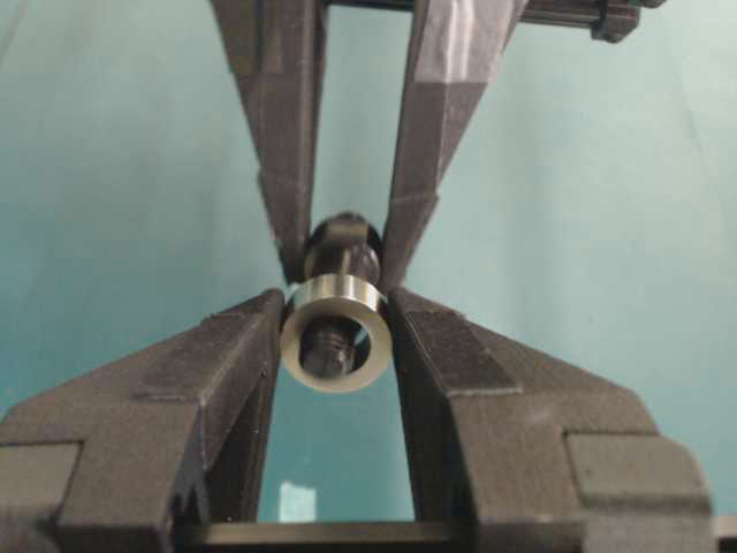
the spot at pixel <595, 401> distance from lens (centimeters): 8
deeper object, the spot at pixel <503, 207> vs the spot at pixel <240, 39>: spot at pixel <503, 207>
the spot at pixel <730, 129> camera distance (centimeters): 30
